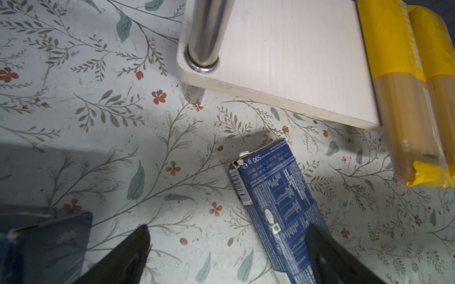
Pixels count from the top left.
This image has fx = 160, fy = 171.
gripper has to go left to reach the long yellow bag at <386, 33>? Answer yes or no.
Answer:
No
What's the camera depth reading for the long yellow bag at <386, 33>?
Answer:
8.4 in
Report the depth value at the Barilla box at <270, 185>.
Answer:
6.6 in
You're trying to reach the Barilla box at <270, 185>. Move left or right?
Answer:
Right
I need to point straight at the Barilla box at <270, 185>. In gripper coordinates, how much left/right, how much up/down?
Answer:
Right by 1.8 in / down by 1.0 in
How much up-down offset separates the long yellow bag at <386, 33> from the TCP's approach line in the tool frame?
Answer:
Up by 4.5 in
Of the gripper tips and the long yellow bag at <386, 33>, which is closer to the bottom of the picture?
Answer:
The gripper tips
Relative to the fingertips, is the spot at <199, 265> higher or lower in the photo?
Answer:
Lower
